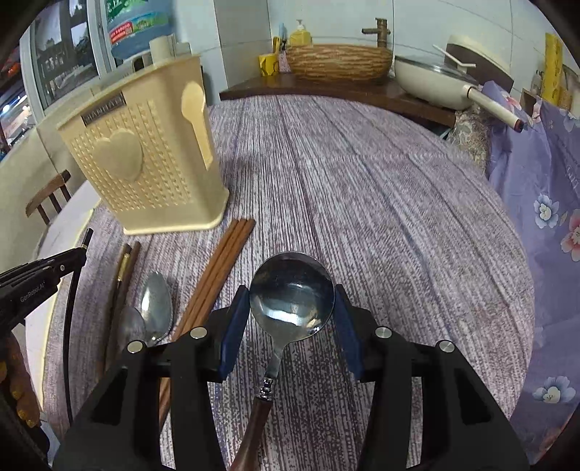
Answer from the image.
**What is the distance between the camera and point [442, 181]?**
23.4 centimetres or so.

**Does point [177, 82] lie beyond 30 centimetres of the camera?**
No.

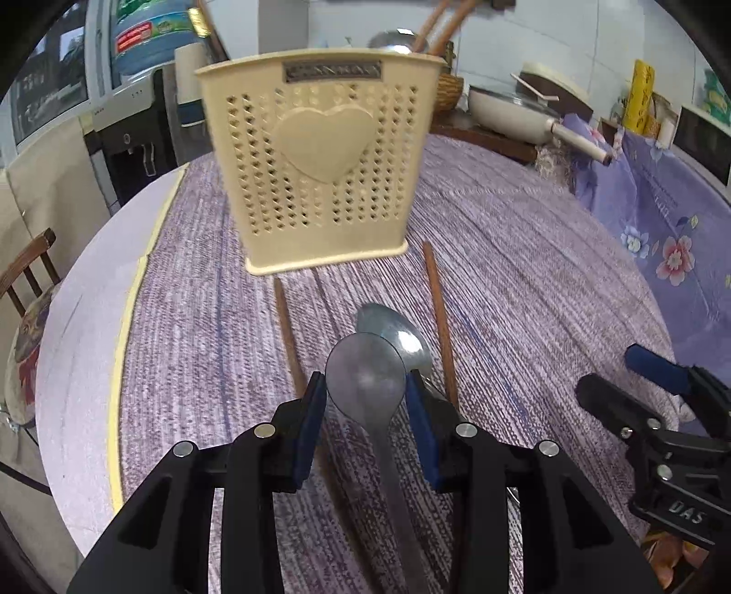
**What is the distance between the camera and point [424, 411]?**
8.7 centimetres or so.

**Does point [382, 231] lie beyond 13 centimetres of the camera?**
Yes.

